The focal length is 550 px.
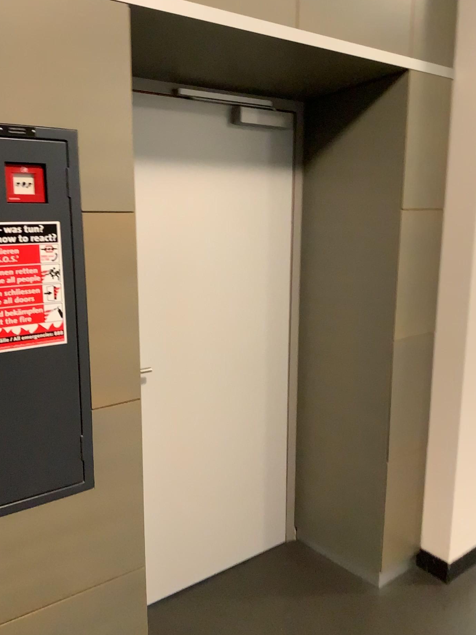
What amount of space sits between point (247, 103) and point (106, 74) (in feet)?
2.97

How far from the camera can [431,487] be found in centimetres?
238

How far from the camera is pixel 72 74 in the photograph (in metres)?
1.25

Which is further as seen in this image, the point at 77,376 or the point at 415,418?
the point at 415,418

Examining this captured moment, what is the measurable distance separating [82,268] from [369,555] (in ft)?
5.87

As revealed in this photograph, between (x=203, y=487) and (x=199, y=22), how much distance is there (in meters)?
1.75

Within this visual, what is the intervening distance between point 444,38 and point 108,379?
1.73m

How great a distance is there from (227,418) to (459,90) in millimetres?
1590

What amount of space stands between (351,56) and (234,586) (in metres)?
2.12

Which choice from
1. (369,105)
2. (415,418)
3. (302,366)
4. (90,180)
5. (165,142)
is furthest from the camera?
(302,366)

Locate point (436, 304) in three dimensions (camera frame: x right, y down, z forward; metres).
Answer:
(0.81, -0.05, 2.25)

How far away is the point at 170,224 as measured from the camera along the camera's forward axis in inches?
79.5

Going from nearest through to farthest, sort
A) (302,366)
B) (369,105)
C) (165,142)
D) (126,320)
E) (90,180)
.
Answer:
(90,180), (126,320), (165,142), (369,105), (302,366)

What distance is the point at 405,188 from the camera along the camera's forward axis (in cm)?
204

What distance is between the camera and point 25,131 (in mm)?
1211

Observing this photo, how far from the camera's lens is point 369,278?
220 centimetres

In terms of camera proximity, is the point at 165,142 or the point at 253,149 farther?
the point at 253,149

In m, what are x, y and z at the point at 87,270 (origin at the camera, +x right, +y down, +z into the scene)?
(-0.37, -0.11, 1.35)

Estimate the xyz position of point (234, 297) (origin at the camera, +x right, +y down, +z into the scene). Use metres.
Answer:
(-0.01, -0.09, 2.26)

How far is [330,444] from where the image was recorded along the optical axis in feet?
8.06

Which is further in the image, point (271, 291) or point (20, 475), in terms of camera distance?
point (271, 291)

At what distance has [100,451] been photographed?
1460mm

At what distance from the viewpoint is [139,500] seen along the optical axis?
155cm
